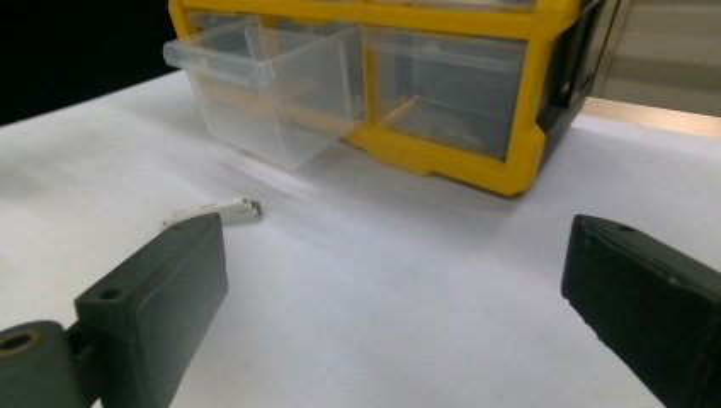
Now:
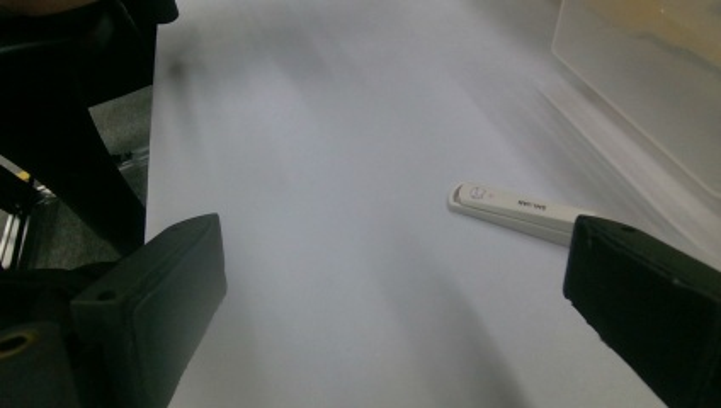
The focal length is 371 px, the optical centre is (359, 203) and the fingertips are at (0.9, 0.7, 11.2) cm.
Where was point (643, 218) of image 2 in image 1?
[276, 196]
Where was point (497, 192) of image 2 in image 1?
[187, 208]
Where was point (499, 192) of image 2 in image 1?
[188, 208]
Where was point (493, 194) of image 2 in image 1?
[185, 210]
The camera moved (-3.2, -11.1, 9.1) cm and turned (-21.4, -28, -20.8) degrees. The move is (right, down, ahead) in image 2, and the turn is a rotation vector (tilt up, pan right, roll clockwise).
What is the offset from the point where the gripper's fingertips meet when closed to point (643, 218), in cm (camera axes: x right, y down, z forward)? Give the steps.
In image 1: (276, 196)
Lens distortion: small
Corrected for the turn = (276, 196) rotated by (21.4, 28, 20.8) degrees = (497, 51)
Shift in y = 51 - 218 = -167 px
Pixels from centre = 51 - 203 = -152 px
Depth = (focal length · move down - pixels from centre · move ahead) / shift = (371 · (-11.1) - (-152) · 9.1) / (-167) = (-4118.1 - (-1383.2)) / (-167) = -2734.9 / (-167) = 16.4 cm
Right of the camera ≈ 12.7 cm
Down from the camera ≈ 0.7 cm
From the fingertips = (right, down, depth) - fingertips = (12.7, 0.7, 16.4) - (0.9, 0.7, 11.2) = (11.8, 0.0, 5.2) cm
If I closed now, would that point be between the fingertips? no
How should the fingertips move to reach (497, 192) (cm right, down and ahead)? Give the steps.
In image 1: (187, 208)
Lens distortion: small
Corrected for the turn = (187, 208) rotated by (21.4, 28, 20.8) degrees = (407, 40)
Shift in y = 40 - 192 = -152 px
Pixels from centre = 40 - 203 = -163 px
Depth = (focal length · move down - pixels from centre · move ahead) / shift = (371 · (-11.1) - (-163) · 9.1) / (-152) = (-4118.1 - (-1483.3)) / (-152) = -2634.8 / (-152) = 17.3 cm
Right of the camera = (x - centre x) · depth / focal length = (497 - 359) · 17.3 / 371 = 6.4 cm
Down from the camera = (y - centre y) · depth / focal length = (192 - 203) · 17.3 / 371 = -0.5 cm
From the fingertips = (right, down, depth) - fingertips = (6.4, -0.5, 17.3) - (0.9, 0.7, 11.2) = (5.5, -1.2, 6.1) cm
If I closed now, would that point be between the fingertips? no
